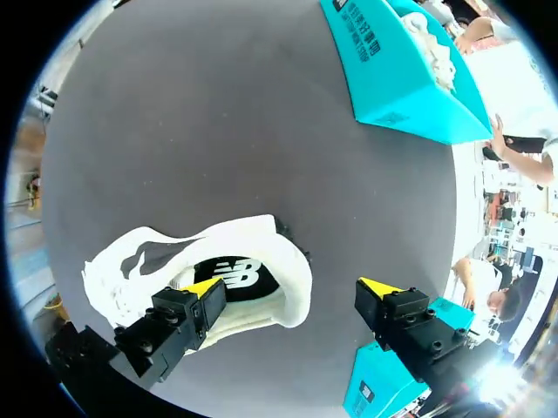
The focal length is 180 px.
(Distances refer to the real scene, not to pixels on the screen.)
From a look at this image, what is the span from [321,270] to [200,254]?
167mm

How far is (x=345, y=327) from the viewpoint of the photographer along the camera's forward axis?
0.260 metres

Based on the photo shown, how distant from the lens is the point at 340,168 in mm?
229

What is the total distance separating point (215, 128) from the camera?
0.185 m

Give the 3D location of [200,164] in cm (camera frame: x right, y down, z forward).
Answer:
(-10.2, -5.7, 18.4)

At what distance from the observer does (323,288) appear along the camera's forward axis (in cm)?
23.9

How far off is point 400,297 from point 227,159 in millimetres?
201

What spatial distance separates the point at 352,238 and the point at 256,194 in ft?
0.463

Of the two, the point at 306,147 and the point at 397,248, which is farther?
the point at 397,248

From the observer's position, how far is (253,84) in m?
0.189

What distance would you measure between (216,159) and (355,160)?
17.9 cm

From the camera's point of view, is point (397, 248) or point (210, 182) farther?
point (397, 248)

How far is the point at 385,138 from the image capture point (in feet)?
0.811

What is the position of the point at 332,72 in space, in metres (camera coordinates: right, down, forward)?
(0.063, -0.217, 0.215)

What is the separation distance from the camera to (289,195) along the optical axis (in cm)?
21.5

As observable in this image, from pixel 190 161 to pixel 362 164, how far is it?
22.2 centimetres

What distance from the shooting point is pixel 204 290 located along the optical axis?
0.083m

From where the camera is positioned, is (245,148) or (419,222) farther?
(419,222)

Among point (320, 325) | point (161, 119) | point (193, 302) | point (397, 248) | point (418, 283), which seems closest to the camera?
point (193, 302)

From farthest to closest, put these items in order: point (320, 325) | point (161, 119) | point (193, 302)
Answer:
point (320, 325) > point (161, 119) > point (193, 302)

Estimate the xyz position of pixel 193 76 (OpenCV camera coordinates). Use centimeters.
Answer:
(-13.1, -18.4, 16.6)

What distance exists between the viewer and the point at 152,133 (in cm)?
16.2

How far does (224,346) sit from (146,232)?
0.636 ft
